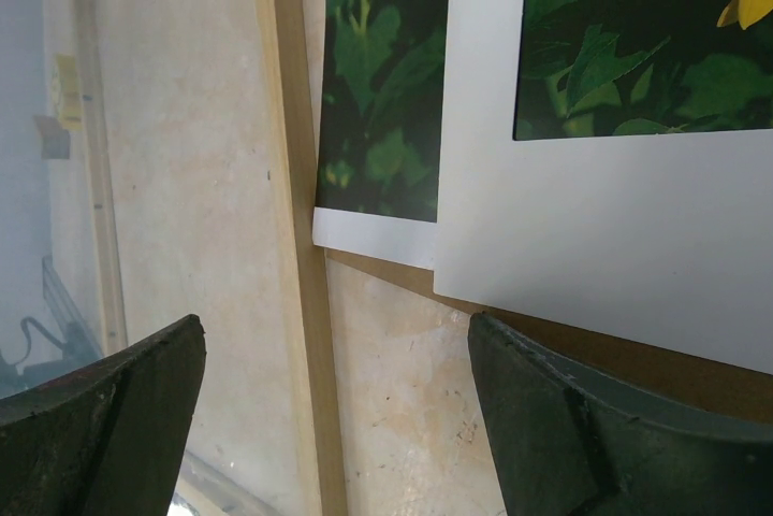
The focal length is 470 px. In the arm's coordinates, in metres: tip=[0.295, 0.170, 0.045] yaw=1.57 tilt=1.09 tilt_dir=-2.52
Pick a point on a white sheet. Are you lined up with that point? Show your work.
White sheet: at (626, 237)
Where the gripper would land if lowered straight down: (409, 312)
Offset right in the image ≈ 0.073 m
Offset up in the image ≈ 0.029 m
Image right, in the arm's axes = (cos(yaw), sin(yaw)) = (cos(1.57), sin(1.57)) = (0.001, 1.000)
Image up, in the arm's axes = (-sin(yaw), cos(yaw)) = (-1.000, 0.001)
Move = offset right · image right + offset up · image up = 0.073 · (0.001, 1.000) + 0.029 · (-1.000, 0.001) = (-0.029, 0.073) m
Target = tip + move = (0.295, 0.170) + (-0.029, 0.073) = (0.266, 0.243) m
Distance to move = √((-0.029)² + 0.073²) = 0.079 m
Lined up (within 0.02 m)? 0.079 ≥ 0.02, so no
